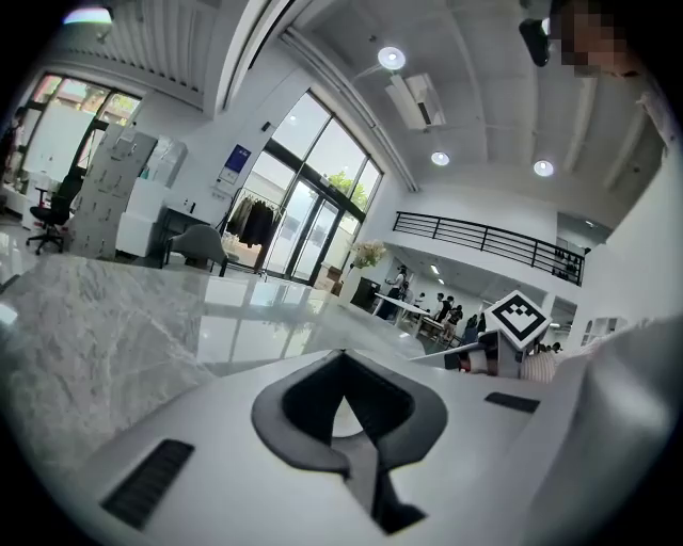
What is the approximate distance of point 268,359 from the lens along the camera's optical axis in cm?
25.0

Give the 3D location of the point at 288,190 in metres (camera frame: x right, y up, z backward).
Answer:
(-1.127, 1.783, -3.197)

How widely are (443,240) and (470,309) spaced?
400.8 centimetres

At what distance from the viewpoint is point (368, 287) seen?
455.9 centimetres

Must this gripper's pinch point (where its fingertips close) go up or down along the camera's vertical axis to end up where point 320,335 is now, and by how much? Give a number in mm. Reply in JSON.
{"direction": "down", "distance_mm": 121}

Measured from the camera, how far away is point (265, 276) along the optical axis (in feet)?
10.34

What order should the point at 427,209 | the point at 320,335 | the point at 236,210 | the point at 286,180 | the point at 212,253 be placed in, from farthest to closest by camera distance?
the point at 427,209 → the point at 286,180 → the point at 236,210 → the point at 212,253 → the point at 320,335

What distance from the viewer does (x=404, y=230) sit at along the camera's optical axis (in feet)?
16.88

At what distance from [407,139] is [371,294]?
5.21 metres

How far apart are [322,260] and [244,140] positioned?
324.1cm

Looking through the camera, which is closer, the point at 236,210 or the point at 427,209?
the point at 236,210

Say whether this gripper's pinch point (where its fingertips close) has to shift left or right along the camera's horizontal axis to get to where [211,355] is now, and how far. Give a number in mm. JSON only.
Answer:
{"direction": "left", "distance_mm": 204}

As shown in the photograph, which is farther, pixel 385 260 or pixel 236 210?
pixel 385 260

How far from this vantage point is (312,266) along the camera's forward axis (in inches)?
167.65

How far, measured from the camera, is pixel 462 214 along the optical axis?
405.7cm

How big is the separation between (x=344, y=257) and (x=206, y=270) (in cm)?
362.4

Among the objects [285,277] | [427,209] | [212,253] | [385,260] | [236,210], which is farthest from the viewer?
[385,260]

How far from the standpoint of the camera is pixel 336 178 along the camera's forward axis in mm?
3893

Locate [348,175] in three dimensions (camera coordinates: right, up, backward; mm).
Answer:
(213, 2708, -4107)

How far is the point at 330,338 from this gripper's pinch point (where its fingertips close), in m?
0.35

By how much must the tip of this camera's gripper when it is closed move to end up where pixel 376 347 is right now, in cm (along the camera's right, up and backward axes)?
(10.5, -18.6, -37.5)

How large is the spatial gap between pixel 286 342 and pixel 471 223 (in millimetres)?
5484

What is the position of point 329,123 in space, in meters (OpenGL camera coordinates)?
(-0.287, 3.729, -3.178)

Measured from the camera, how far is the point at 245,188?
2503 mm

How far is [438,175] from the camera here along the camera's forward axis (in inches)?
188.62

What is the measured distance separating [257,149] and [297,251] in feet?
7.59

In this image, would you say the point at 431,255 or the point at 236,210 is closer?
the point at 236,210
